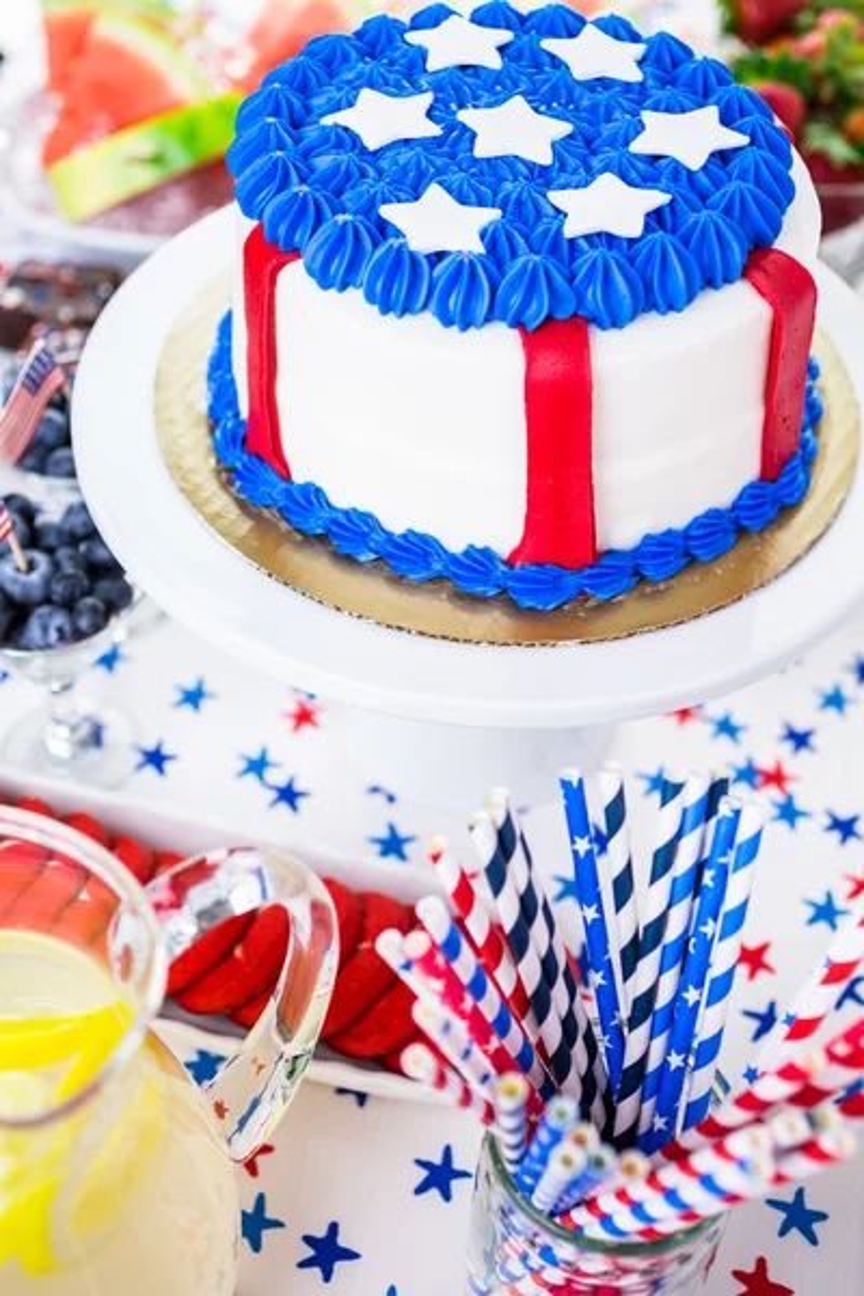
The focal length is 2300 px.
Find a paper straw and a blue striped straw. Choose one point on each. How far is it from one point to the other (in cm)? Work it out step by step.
Paper straw: pixel (675, 942), depth ≈ 72.9 cm
Blue striped straw: pixel (649, 964), depth ≈ 73.5 cm
Difference across the image ≈ 1.1 cm
Depth difference = 73.5 − 72.9 = 0.6 cm
Straight-line distance = √(difference across the image² + depth difference²) = √(1.1² + 0.6²) = 1.3 cm
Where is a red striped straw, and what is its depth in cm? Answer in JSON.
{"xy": [482, 932], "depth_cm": 70.3}
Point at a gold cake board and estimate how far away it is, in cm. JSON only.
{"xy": [441, 599], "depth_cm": 91.3}
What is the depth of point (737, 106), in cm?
97.8
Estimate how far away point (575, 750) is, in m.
1.02
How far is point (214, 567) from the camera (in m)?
0.92
